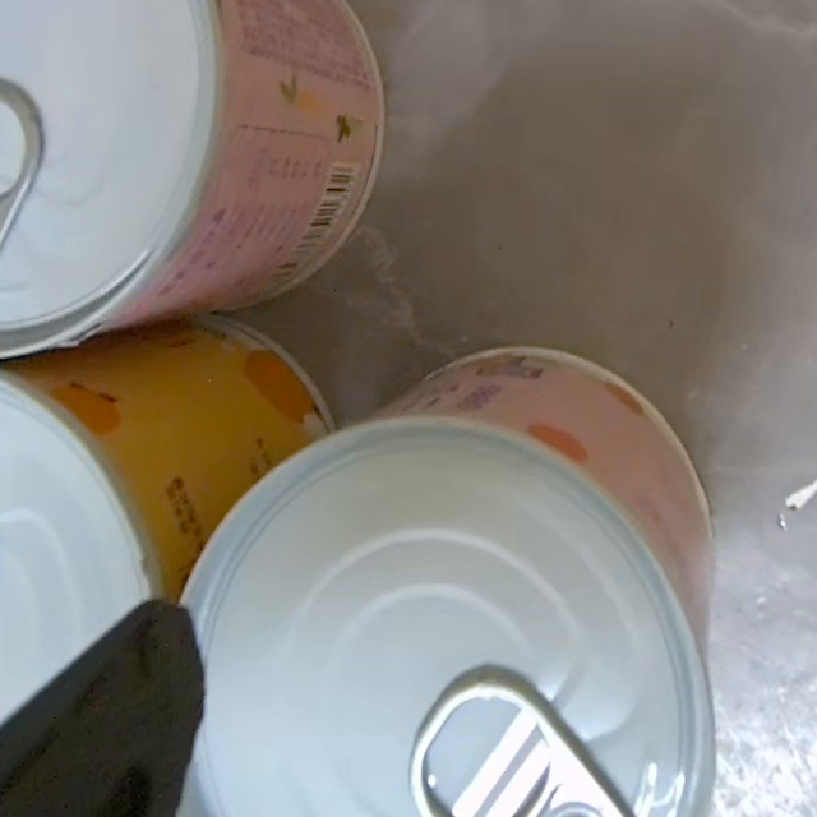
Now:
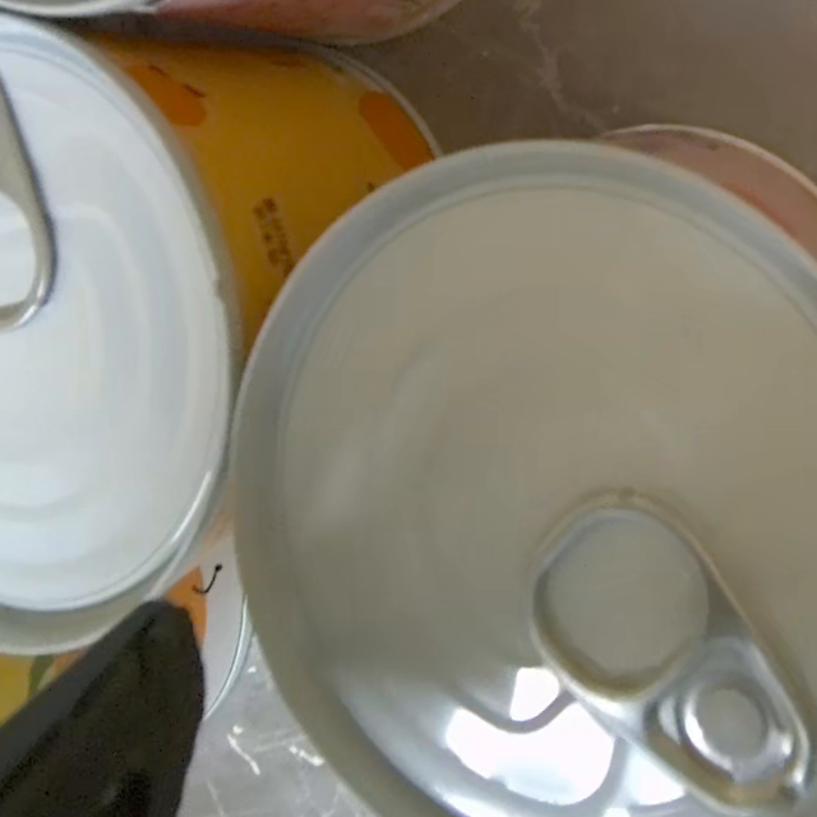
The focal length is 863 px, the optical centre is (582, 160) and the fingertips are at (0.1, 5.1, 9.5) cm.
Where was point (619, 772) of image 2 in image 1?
out of view
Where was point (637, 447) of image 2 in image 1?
[490, 638]
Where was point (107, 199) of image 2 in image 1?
[39, 503]
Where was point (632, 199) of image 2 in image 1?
[464, 455]
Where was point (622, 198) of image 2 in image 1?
[456, 454]
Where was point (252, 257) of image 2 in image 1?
[167, 532]
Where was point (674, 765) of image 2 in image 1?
out of view
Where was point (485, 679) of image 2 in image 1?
out of view
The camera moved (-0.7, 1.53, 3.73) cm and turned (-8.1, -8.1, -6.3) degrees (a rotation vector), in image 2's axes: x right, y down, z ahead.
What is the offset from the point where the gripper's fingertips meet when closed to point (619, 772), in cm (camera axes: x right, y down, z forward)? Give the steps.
Match in image 1: out of view, so can't triangulate
Depth ≈ 9.0 cm
Right of the camera ≈ 0.4 cm
Down from the camera ≈ 6.0 cm
Offset = (right, down, depth) − fingertips = (0.4, 6.0, 9.0) − (0.1, 5.1, 9.5) = (0.3, 0.9, -0.5) cm
Would the fingertips close on that exact spot? yes
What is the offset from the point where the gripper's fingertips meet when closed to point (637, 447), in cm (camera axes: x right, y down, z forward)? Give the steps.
Match in image 1: (490, 638)
Lens distortion: small
Without the rotation = (490, 638) rotated by (8.1, 8.1, 6.3) degrees = (572, 481)
Disparity in x = 572 − 637 = -65 px
Pixels from centre = 572 − 582 = -10 px
Depth = (focal length × move right − pixels from centre × move ahead) ÷ disparity = (863 × (-0.7) − (-10) × 3.73) ÷ (-65) = (-604.1 − (-37.3)) ÷ (-65) = -566.8 ÷ (-65) = 8.7 cm
Right of the camera ≈ 0.5 cm
Down from the camera ≈ 2.7 cm
Offset = (right, down, depth) − fingertips = (0.5, 2.7, 8.7) − (0.1, 5.1, 9.5) = (0.4, -2.4, -0.8) cm
Would the fingertips close on that exact spot? no
